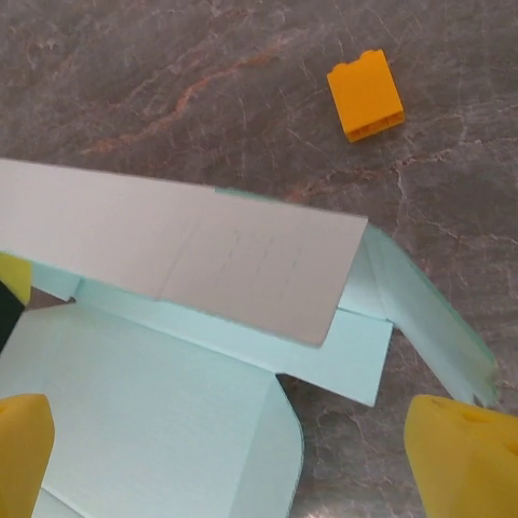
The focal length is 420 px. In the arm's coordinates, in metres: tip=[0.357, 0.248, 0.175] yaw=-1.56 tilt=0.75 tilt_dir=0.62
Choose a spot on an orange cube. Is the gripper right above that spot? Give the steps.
Orange cube: at (366, 95)
Going straight down, the gripper lands at: (338, 365)
Offset right in the image ≈ 0.012 m
Offset up in the image ≈ 0.140 m
Image right, in the arm's axes = (cos(yaw), sin(yaw)) = (cos(-1.56), sin(-1.56)) = (0.011, -1.000)
Image up, in the arm's axes = (-sin(yaw), cos(yaw)) = (1.000, 0.011)
Move = offset right × image right + offset up × image up = 0.012 × (0.011, -1.000) + 0.140 × (1.000, 0.011) = (0.140, -0.010) m
Goal = tip + move = (0.357, 0.248) + (0.140, -0.010) = (0.497, 0.238) m
Distance to move = √(0.140² + (-0.010)²) = 0.140 m
Lined up (within 0.02 m)? 0.140 ≥ 0.02, so no
